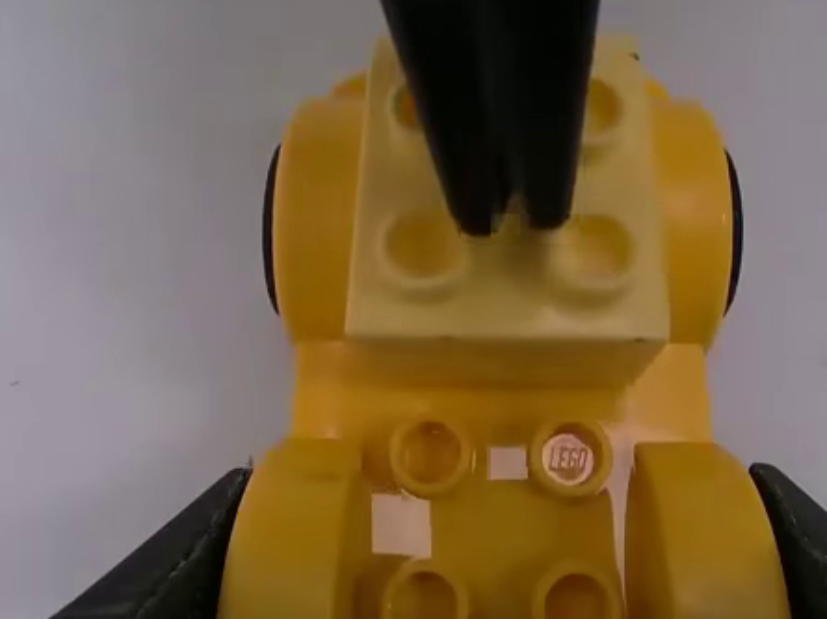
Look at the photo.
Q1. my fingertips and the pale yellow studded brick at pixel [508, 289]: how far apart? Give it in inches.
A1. around 1.4 inches

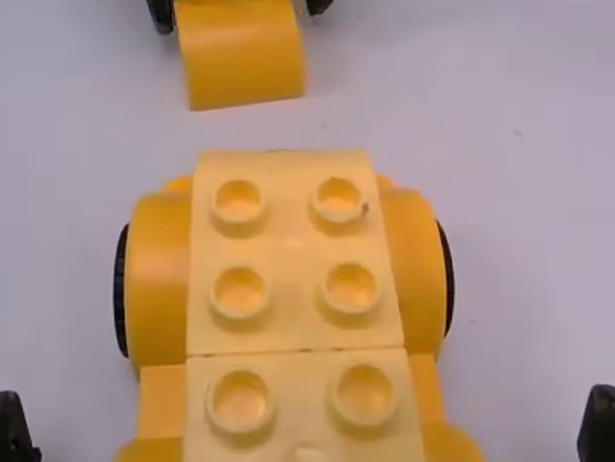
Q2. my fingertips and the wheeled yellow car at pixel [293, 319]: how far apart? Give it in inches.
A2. around 0.7 inches

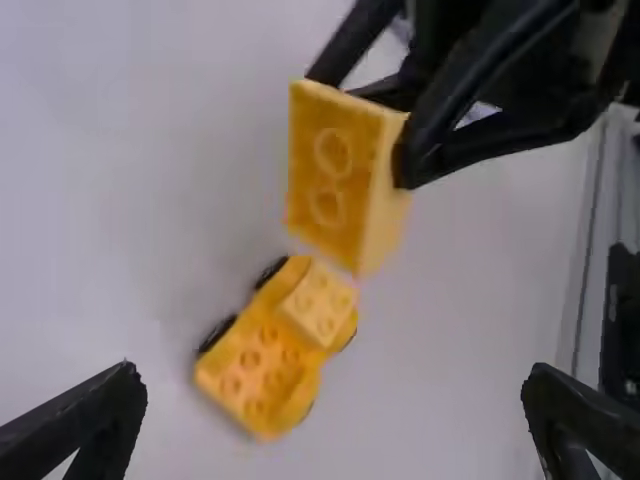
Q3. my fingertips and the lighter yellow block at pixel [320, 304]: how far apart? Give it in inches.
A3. around 4.5 inches

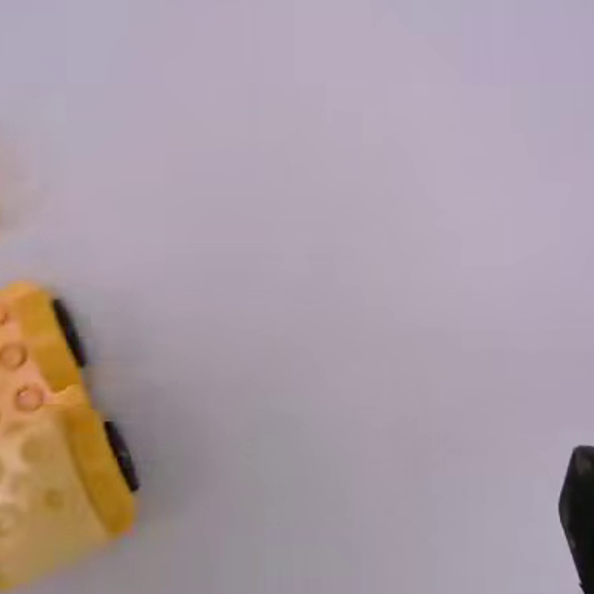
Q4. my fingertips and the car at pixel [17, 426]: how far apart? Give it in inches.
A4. around 5.1 inches

